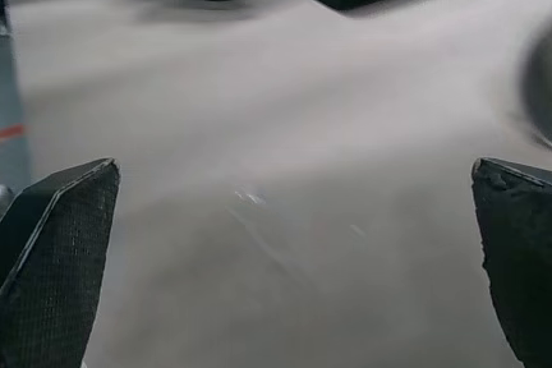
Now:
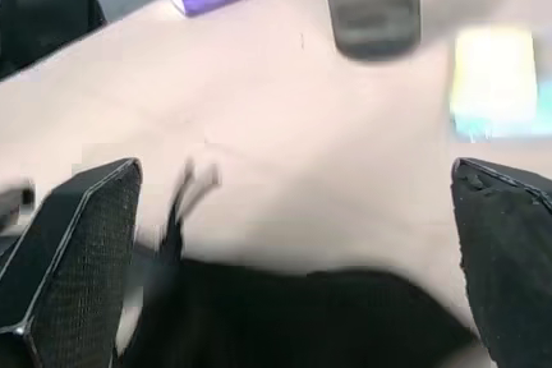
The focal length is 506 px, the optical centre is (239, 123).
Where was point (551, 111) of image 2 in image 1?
out of view
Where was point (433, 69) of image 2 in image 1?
out of view
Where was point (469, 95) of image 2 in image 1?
out of view
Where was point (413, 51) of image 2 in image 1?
out of view
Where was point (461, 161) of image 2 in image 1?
on the gripper
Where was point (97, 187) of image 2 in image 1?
on the gripper
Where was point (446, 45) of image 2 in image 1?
out of view
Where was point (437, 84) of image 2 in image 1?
out of view
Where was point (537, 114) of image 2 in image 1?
out of view
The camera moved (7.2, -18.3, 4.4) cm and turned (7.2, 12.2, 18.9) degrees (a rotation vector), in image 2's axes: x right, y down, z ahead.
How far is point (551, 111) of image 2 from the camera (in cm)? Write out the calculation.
Match in image 1: out of view, so can't triangulate
Depth ≈ 33.5 cm
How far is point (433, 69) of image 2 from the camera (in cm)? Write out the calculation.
Match in image 1: out of view, so can't triangulate
Depth ≈ 42.9 cm
